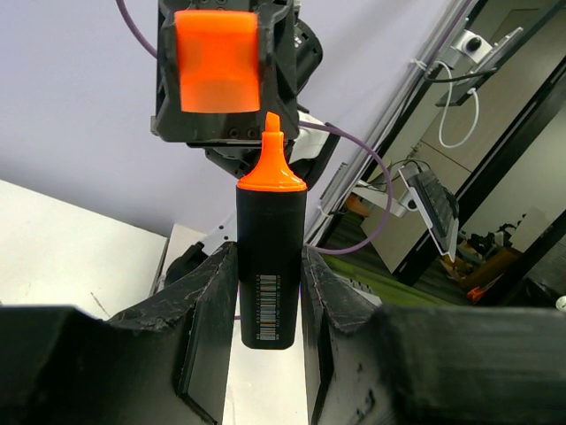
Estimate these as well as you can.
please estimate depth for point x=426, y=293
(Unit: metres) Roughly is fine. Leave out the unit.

3.34

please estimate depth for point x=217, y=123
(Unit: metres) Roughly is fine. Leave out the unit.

0.18

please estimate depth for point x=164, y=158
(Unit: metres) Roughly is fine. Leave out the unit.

0.71

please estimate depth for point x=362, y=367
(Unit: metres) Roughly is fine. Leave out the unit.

0.05

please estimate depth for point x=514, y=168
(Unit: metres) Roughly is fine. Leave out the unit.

3.24

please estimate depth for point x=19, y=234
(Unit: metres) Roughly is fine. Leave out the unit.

0.56

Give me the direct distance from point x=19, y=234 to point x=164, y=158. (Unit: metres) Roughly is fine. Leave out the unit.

0.28

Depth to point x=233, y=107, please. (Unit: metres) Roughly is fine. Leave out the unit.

0.12

